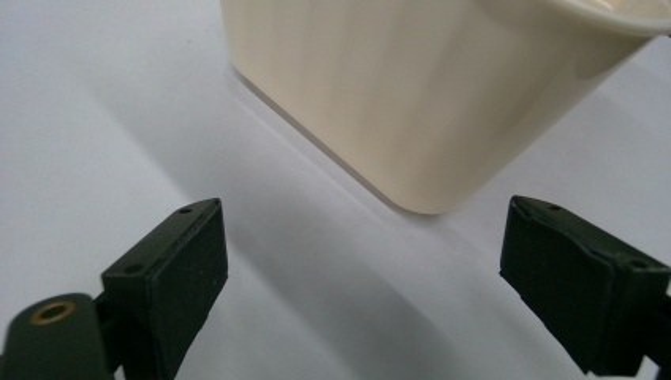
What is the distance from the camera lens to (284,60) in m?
0.128

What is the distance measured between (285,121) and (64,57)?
0.102 metres

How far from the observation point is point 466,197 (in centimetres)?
13.0

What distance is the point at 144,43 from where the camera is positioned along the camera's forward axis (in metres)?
0.167

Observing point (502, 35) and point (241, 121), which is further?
point (241, 121)

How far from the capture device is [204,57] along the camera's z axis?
0.171 m

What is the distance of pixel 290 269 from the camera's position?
0.124 m

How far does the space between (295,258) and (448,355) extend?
6.4 centimetres

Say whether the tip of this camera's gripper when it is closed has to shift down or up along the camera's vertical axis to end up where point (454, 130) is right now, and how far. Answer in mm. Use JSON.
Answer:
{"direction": "up", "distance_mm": 25}

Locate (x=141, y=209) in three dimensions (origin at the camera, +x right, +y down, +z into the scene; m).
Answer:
(-0.070, 0.007, 0.124)

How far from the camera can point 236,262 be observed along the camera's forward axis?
0.122 metres

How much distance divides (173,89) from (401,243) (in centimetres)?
12.2

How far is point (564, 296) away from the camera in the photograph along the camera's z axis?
7.4 cm

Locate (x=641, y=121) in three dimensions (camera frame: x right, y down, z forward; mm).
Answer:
(208, -47, 230)

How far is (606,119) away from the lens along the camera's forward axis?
0.222 meters

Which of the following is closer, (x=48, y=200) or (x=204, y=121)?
(x=48, y=200)

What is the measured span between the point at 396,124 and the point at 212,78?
10.1 cm

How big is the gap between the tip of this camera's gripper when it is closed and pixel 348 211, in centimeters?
3.1

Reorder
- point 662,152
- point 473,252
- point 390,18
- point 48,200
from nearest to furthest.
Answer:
point 390,18 → point 48,200 → point 473,252 → point 662,152

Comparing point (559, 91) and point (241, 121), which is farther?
point (241, 121)

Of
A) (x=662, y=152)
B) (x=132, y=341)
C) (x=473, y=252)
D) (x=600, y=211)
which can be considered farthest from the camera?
(x=662, y=152)

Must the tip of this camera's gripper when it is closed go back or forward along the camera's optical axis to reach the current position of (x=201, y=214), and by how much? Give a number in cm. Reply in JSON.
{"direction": "back", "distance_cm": 3.1}

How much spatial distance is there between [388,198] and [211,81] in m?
0.100

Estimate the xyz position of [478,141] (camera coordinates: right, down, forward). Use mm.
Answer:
(41, -14, 96)

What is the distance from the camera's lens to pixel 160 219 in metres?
0.123

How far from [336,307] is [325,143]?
6.6 centimetres

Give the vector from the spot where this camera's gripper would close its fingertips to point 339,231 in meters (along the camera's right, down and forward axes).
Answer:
(-0.007, 0.008, 0.025)
